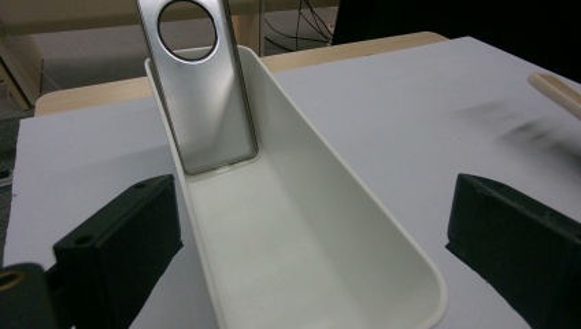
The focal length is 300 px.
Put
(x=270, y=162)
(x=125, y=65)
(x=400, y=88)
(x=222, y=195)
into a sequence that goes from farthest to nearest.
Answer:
(x=125, y=65), (x=400, y=88), (x=270, y=162), (x=222, y=195)

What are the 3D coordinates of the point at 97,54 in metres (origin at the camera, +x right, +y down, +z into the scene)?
(-1.231, -0.708, 1.887)

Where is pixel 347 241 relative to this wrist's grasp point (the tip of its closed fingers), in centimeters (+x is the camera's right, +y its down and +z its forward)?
(2.9, 4.4, 8.5)

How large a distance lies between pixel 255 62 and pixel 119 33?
2.346 m

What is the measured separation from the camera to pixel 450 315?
215mm

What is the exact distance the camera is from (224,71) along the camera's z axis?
28.6cm

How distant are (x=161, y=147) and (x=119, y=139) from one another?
0.161ft

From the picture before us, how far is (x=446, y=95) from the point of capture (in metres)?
0.452

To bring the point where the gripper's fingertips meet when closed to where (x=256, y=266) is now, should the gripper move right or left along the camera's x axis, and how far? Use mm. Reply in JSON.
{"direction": "left", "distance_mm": 35}

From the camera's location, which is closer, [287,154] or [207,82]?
[287,154]

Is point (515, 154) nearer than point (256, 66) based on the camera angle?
No

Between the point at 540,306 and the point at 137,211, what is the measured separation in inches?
3.83

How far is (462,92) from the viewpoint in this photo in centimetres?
46.0

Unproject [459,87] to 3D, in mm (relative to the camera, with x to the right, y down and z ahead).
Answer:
(272, -125, 474)

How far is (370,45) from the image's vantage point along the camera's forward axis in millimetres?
620

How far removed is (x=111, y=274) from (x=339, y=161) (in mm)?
141

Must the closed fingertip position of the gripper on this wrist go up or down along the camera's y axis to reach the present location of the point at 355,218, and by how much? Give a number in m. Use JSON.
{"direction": "down", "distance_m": 0.026}

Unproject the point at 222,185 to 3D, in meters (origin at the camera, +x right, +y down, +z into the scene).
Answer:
(-0.065, 0.020, 0.284)

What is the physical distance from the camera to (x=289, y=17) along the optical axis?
2.493 metres

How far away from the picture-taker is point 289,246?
244mm

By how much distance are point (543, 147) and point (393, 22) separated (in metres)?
1.268

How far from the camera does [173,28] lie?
224.6 cm

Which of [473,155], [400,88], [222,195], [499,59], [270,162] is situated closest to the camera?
[222,195]

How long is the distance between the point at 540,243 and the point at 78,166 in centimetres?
35.0

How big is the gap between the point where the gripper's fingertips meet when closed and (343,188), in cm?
7.8

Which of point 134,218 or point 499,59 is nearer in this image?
point 134,218

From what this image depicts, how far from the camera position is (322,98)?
0.418 metres
